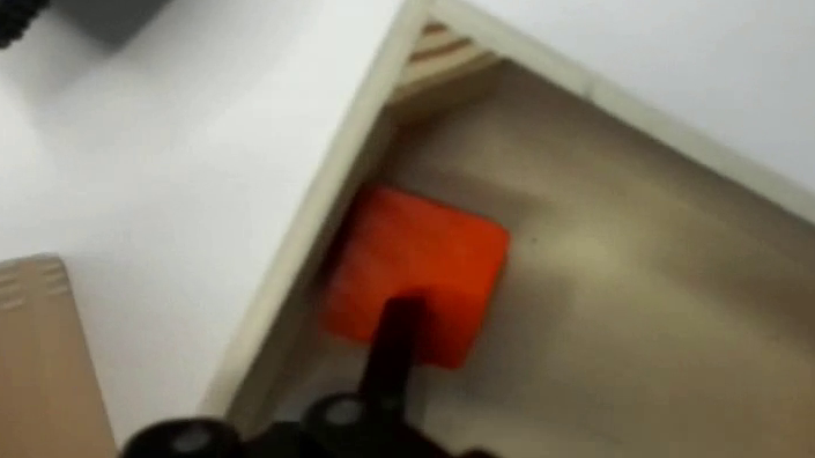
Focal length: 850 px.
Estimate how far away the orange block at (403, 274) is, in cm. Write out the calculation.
Physical span ~ 3.2 cm
Endpoints: (338, 252), (488, 304)
Apparent span = sqrt((488 - 338)**2 + (304 - 252)**2) = 159 px
Distance from the camera = focal length * physical span / apparent span = 850 * 3.2 / 159 = 17.1 cm
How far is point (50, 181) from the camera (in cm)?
18.8
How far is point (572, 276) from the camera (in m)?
0.20
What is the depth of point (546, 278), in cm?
19.4
